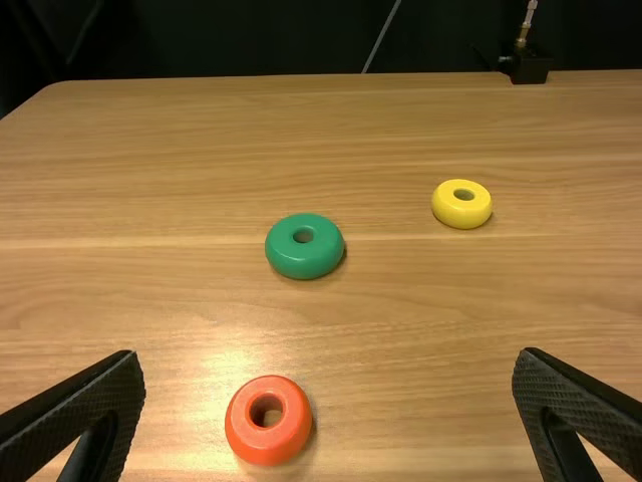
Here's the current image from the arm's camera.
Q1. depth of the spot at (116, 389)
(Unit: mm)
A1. The camera is 72 mm from the spot at (116, 389).

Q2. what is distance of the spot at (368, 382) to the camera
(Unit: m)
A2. Close to 0.223 m.

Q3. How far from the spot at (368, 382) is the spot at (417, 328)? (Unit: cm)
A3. About 4.9 cm apart.

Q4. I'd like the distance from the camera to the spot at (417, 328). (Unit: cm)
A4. 24.9 cm or so.

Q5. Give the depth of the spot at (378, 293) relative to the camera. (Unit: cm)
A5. Somewhere near 27.1 cm.

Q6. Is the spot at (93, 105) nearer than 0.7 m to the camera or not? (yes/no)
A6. yes

